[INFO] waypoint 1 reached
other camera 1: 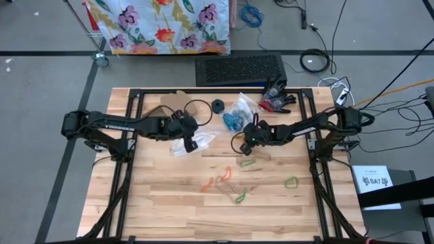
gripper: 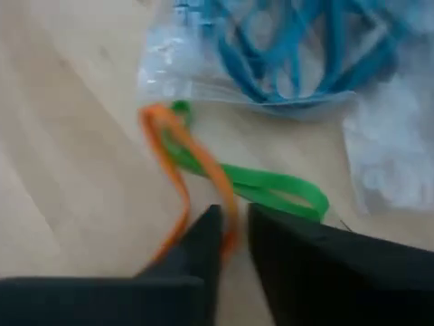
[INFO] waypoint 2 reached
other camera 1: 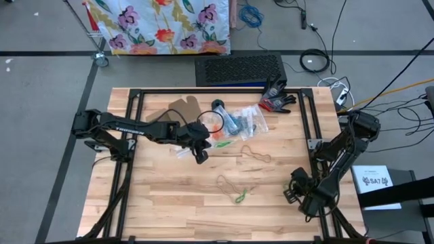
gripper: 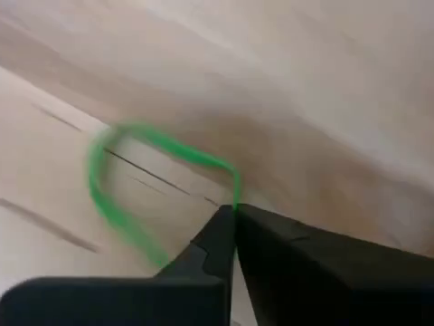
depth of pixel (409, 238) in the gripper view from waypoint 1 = 10.4 cm
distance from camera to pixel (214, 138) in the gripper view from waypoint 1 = 11.2 cm
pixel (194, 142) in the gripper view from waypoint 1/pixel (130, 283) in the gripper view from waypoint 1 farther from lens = Pixel (194, 142) in the gripper view from waypoint 1
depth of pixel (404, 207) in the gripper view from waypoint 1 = 10.5 cm
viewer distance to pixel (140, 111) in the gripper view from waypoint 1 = 11.5 cm
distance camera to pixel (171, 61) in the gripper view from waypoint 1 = 11.5 cm
